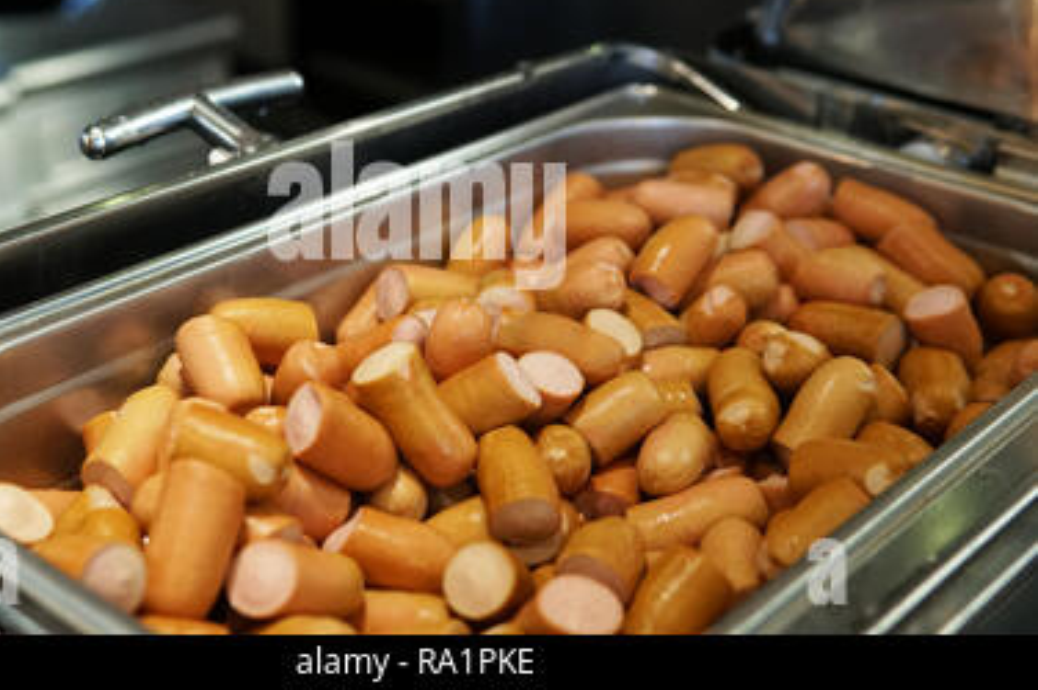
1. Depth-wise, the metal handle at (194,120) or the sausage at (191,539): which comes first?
The sausage
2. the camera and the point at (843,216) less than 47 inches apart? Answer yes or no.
Yes
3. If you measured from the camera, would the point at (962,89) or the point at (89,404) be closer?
The point at (89,404)
